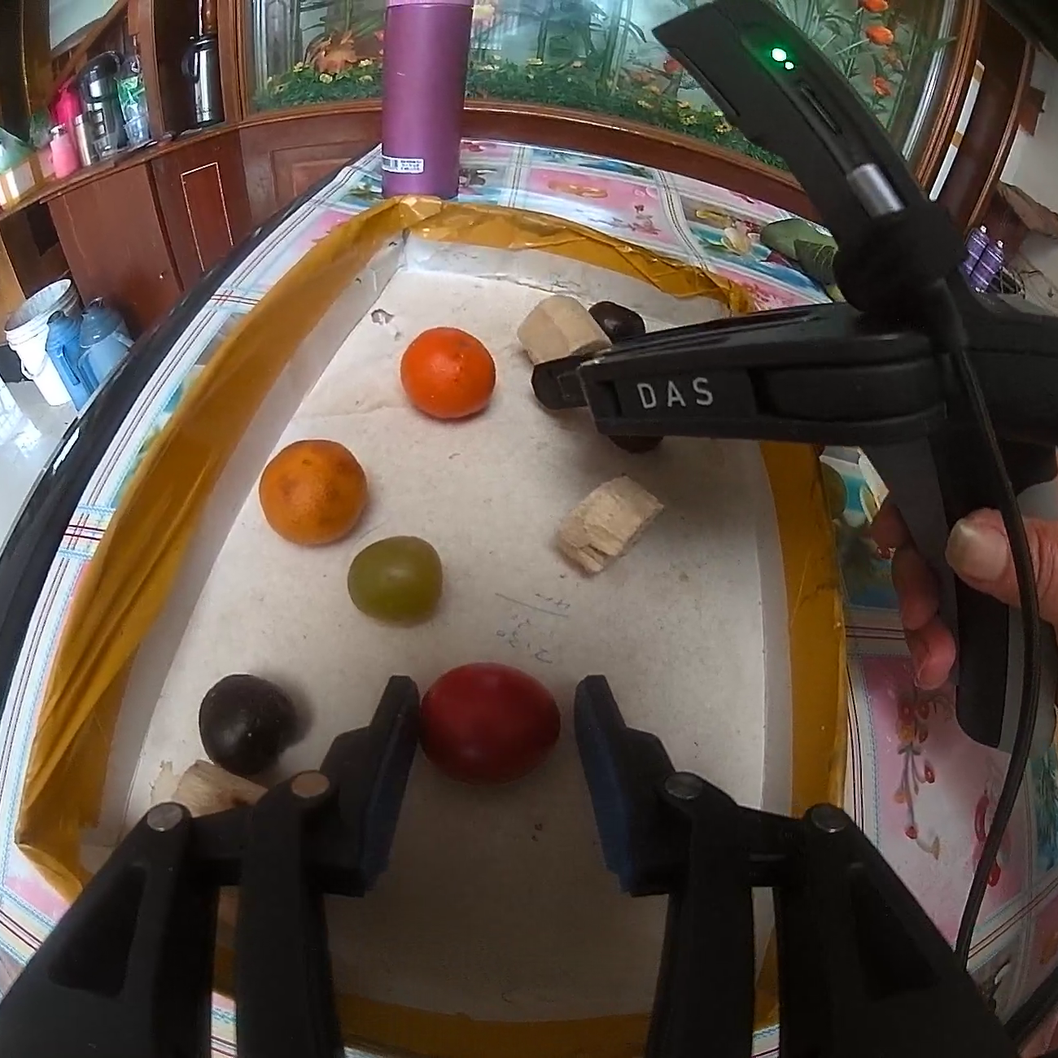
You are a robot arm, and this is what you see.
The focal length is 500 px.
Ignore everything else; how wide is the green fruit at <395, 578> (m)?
~0.025 meters
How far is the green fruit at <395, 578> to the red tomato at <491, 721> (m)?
~0.046 meters
